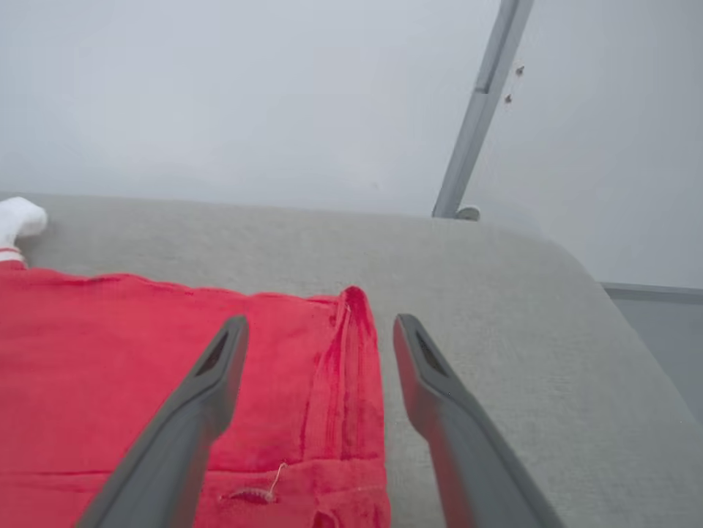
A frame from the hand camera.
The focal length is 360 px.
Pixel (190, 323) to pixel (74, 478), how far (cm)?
10.6cm
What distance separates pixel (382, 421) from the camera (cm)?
20.9cm
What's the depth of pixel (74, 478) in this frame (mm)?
167mm
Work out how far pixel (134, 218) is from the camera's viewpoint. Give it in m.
0.327m
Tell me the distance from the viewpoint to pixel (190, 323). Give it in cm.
24.3cm
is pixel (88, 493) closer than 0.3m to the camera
Yes
